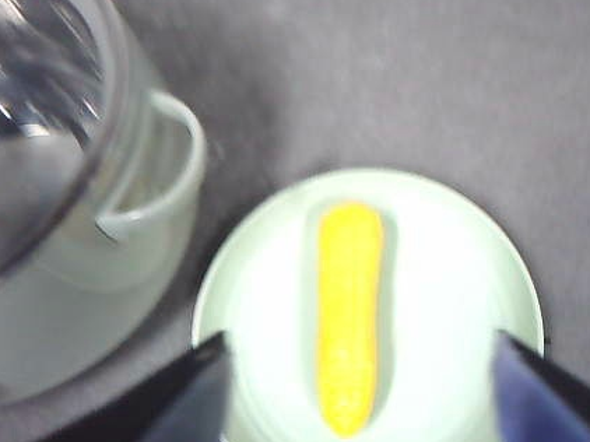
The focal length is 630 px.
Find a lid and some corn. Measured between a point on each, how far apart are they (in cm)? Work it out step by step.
Lid: at (11, 30), depth ≈ 38.3 cm
Corn: at (350, 237), depth ≈ 36.7 cm
Difference in the image plane ≈ 24.0 cm
Depth difference = 38.3 - 36.7 = 1.6 cm
Distance = sqrt(difference in the image plane^2 + depth difference^2) = sqrt(24.0^2 + 1.6^2) = 24.1 cm
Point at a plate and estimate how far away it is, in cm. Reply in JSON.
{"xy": [456, 283], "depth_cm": 39.0}
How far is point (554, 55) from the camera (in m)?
0.47
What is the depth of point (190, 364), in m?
0.11
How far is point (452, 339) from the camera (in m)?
0.38
